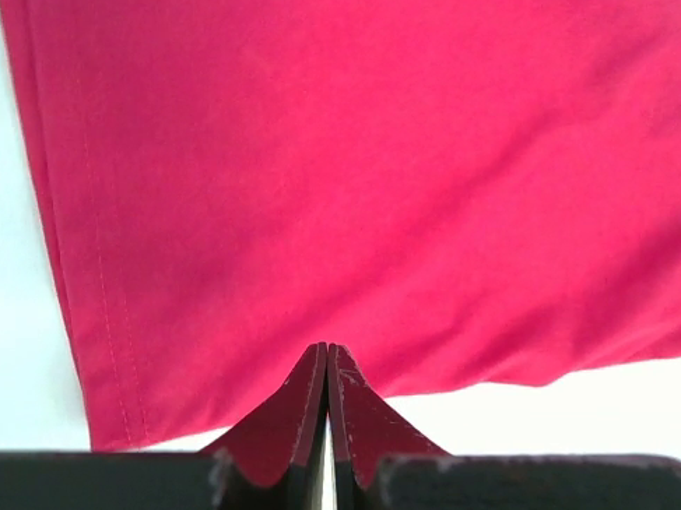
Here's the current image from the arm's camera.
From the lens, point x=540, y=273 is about 217 millimeters away.
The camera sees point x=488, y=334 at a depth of 218 millimeters.
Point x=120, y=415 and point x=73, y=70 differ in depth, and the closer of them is point x=73, y=70.
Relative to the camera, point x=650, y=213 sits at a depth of 217 millimeters.
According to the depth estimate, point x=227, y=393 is 205 millimeters from the camera.
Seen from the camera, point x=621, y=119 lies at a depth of 204 millimeters.
